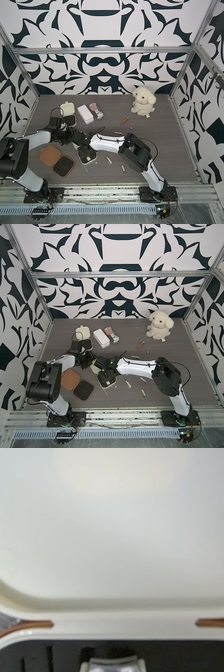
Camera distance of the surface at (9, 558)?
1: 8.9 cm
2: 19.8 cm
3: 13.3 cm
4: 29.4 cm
1: 8.9 cm
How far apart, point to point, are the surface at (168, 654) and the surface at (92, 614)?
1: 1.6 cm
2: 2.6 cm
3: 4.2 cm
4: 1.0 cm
2: 2.6 cm
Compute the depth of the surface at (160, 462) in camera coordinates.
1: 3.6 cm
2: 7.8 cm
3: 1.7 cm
2: 7.8 cm
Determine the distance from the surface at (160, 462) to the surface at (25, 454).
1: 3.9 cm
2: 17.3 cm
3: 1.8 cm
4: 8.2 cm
1: 3.9 cm
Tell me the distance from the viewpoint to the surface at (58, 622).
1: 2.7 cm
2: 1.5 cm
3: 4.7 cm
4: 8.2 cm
4: 8.2 cm
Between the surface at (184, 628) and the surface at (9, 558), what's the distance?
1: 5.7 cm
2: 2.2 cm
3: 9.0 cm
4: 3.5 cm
1: 5.7 cm
